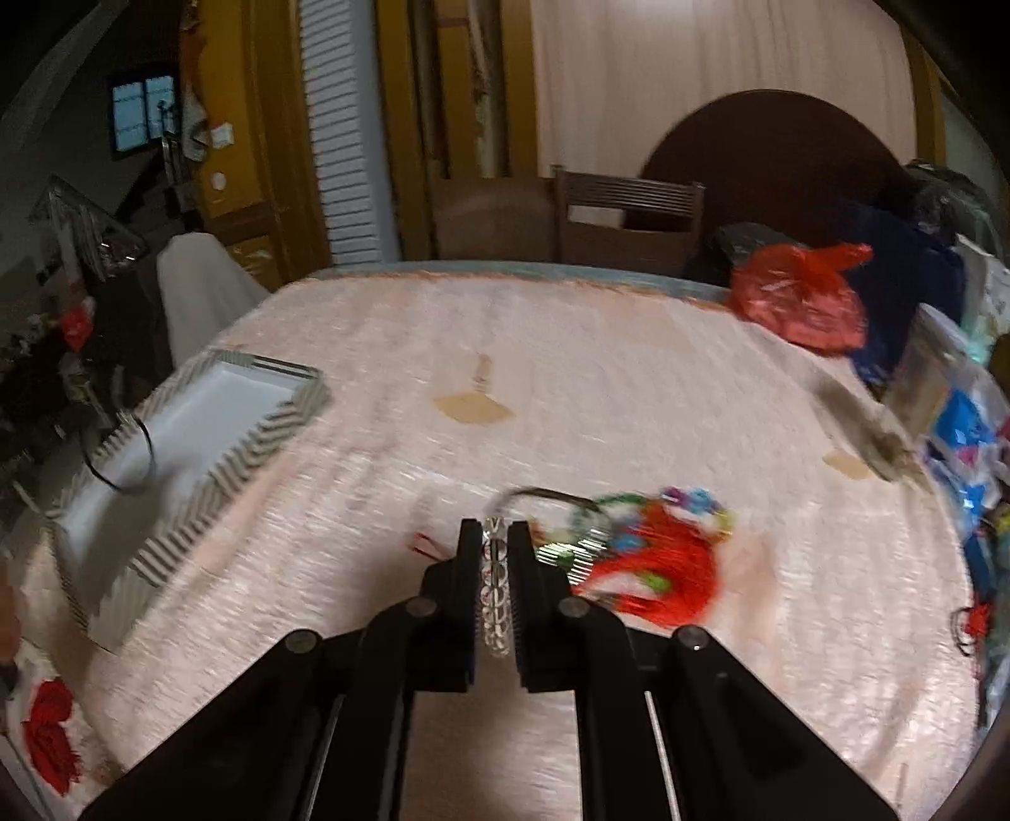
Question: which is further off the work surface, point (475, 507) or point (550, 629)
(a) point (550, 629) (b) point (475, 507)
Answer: a

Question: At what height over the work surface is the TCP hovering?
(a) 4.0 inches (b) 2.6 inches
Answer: a

